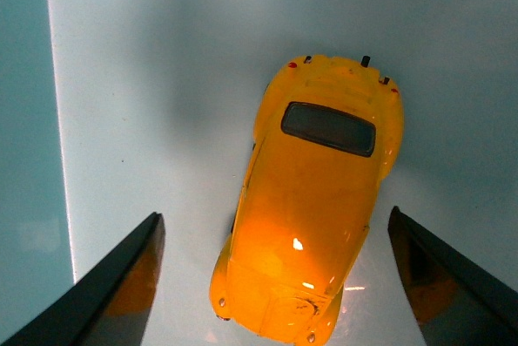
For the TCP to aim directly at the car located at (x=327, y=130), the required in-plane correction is 0.6 inches to the right and 1.0 inches up.
